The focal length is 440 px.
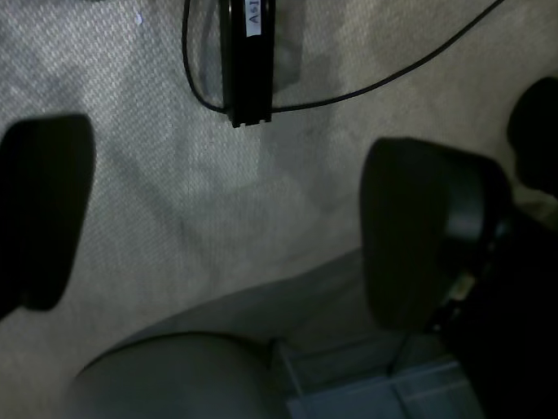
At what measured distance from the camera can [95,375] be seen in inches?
43.99

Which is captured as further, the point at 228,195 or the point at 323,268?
the point at 323,268

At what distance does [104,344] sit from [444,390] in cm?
168.4

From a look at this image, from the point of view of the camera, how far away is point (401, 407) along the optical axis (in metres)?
2.047

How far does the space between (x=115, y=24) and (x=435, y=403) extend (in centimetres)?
211.0

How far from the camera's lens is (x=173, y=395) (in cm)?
105.2

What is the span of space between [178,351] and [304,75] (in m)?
0.783

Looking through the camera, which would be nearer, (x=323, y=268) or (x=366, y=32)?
(x=366, y=32)

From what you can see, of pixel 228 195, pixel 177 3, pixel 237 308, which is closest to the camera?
pixel 177 3

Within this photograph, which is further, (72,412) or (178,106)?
(72,412)

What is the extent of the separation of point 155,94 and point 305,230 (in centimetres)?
50.0

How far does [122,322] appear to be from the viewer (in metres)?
1.070

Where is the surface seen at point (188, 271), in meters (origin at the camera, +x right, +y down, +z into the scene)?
(-0.212, 0.145, 1.020)

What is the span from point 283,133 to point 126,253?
0.412 metres

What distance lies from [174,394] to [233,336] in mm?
264

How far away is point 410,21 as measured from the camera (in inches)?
30.27

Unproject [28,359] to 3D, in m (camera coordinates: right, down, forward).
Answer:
(-0.616, 0.369, 1.046)

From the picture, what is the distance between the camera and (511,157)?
1138 mm

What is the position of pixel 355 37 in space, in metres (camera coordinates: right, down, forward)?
(0.127, -0.290, 0.751)

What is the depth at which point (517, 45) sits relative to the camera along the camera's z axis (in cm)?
89.9

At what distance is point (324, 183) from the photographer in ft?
3.168

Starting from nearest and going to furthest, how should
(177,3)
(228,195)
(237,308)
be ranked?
(177,3)
(228,195)
(237,308)

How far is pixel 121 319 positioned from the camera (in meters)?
1.058
